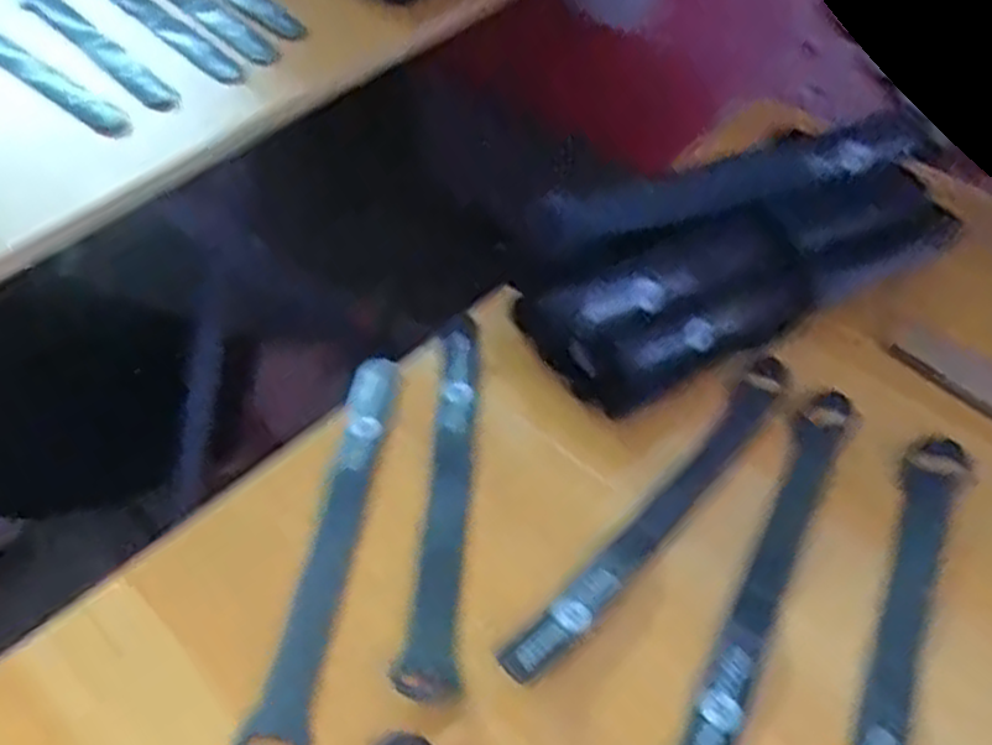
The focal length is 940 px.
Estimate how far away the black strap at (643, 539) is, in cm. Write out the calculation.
Edge pixels: (784, 369), (512, 678)
True span ≈ 17.2 cm
Span in pixels = √((784 − 512)² + (678 − 369)²) = 412 px
Distance from the camera = focal length × true span ÷ span in pixels = 940 × 17.2 ÷ 412 = 39.2 cm
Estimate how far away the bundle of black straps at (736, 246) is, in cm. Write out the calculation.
Edge pixels: (517, 325), (953, 215)
True span ≈ 21.8 cm
Span in pixels = √((953 − 517)² + (325 − 215)²) = 450 px
Distance from the camera = focal length × true span ÷ span in pixels = 940 × 21.8 ÷ 450 = 45.5 cm
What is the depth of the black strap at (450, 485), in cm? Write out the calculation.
Edge pixels: (448, 321), (424, 701)
True span ≈ 16.4 cm
Span in pixels = √((448 − 424)² + (701 − 321)²) = 381 px
Distance from the camera = focal length × true span ÷ span in pixels = 940 × 16.4 ÷ 381 = 40.5 cm
